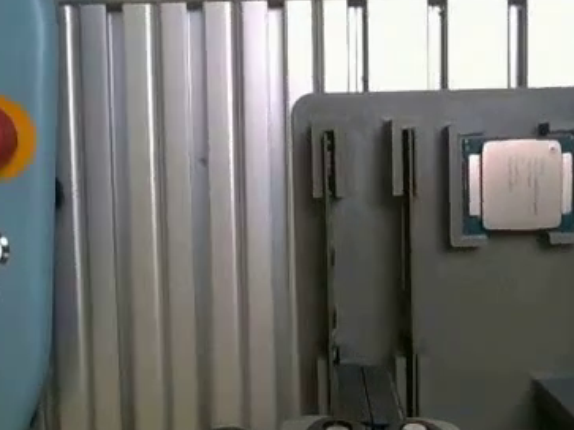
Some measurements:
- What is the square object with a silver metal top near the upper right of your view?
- It is a computer processor.
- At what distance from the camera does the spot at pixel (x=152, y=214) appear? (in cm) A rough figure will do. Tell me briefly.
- About 32 centimeters from the camera.
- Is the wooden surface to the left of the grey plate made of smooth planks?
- No, that surface isn't wood; it is ridged, silver-coloured metal.
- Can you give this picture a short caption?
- Computer chip on a grey fixture
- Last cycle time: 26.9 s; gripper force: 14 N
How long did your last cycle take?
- 26.9 s
